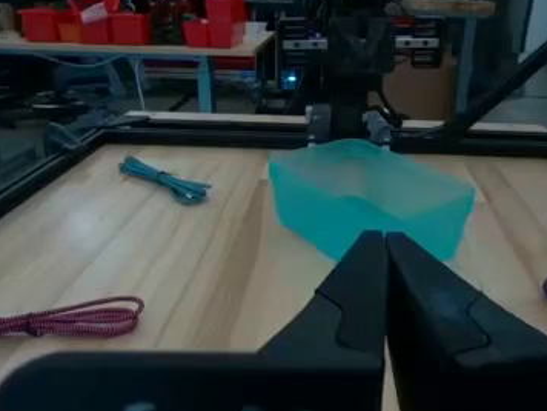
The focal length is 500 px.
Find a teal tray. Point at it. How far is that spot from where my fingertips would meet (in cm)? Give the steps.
Where the fingertips would meet: at (390, 260), depth ≈ 11.0 cm
Teal tray: at (352, 190), depth ≈ 47.0 cm
Forward = object depth − fingertip depth = 47.0 − 11.0 = 36.0 cm
Right of the fingertips ≈ -0.2 cm
Down from the fingertips ≈ -0.3 cm
Total distance = √(forward² + right² + down²) = √(36.0² + (-0.2)² + (-0.3)²) = 36.0 cm
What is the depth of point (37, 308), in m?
0.38
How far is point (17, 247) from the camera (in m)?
0.46
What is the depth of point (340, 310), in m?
0.07
